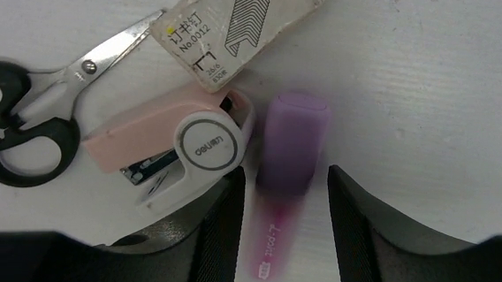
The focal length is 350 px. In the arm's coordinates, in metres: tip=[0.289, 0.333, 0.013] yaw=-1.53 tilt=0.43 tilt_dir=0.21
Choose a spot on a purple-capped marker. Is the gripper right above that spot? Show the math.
Purple-capped marker: at (287, 171)
Spot straight below the gripper: (286, 165)
Error right in the picture ≈ 0.001 m
Error up in the picture ≈ 0.004 m
Picture right, in the arm's axes = (cos(yaw), sin(yaw)) = (cos(-1.53), sin(-1.53)) = (0.041, -0.999)
Picture up, in the arm's axes = (-sin(yaw), cos(yaw)) = (0.999, 0.041)
Move = error right · picture right + error up · picture up = 0.001 · (0.041, -0.999) + 0.004 · (0.999, 0.041) = (0.004, -0.001) m
Goal = tip + move = (0.289, 0.333) + (0.004, -0.001) = (0.293, 0.332) m
Distance to move = √(0.004² + (-0.001)²) = 0.004 m
Lined up (within 0.02 m)? 0.004 < 0.02, so yes
